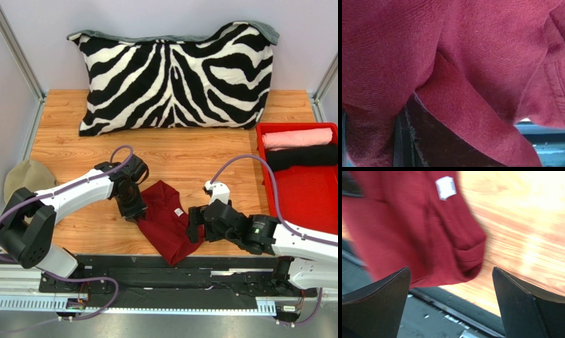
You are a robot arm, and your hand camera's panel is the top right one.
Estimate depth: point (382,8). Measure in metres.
About 0.097 metres.
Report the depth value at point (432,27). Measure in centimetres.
Point (432,27) sits about 11.9 centimetres away.
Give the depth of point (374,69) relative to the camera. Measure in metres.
Depth: 0.107 metres.
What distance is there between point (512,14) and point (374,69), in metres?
The distance is about 0.094 metres.
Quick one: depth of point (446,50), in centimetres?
Around 17.5 centimetres.
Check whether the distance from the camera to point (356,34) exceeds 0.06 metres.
yes
